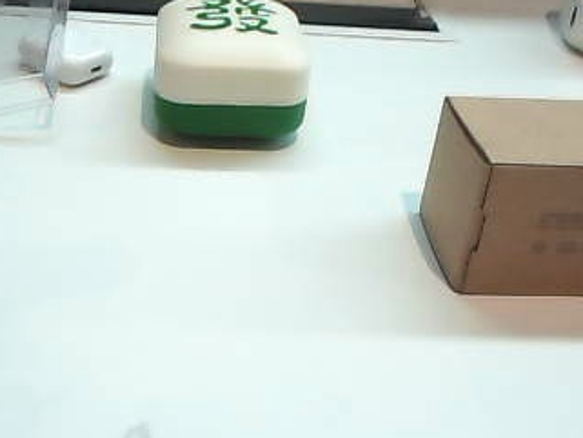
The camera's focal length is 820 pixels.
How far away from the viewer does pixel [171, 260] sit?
Roughly 0.373 meters
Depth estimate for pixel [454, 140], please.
Roughly 0.379 meters
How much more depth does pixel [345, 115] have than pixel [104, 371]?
Roughly 0.196 meters
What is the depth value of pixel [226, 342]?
Roughly 0.335 meters
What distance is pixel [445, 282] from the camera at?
Roughly 0.384 meters
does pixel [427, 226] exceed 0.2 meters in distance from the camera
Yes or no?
Yes
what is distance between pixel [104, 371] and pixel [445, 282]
Roughly 0.160 meters
